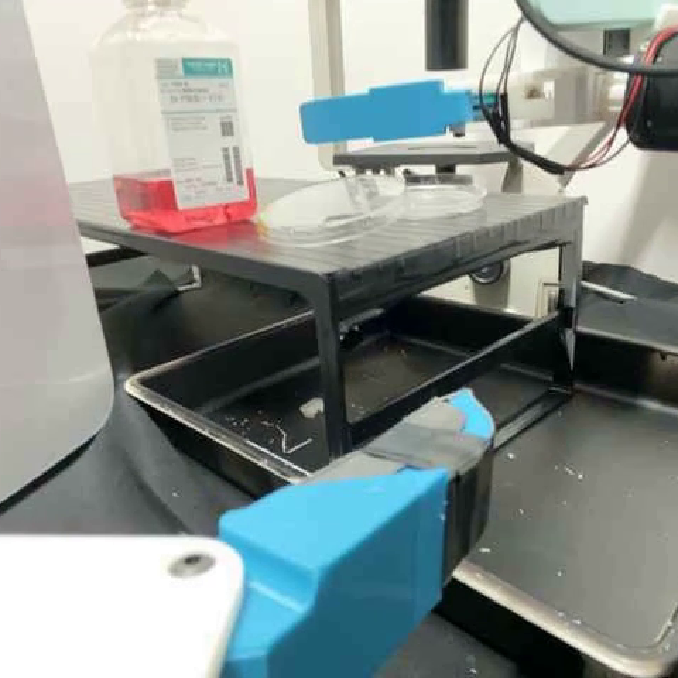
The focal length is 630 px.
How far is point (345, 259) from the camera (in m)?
0.310
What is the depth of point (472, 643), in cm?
28.5
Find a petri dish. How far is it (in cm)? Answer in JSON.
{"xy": [367, 208], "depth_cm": 37.8}
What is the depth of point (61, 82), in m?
1.027
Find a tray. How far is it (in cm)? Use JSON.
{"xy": [632, 497], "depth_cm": 38.1}
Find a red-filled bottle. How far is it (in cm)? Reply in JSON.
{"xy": [167, 95], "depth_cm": 37.9}
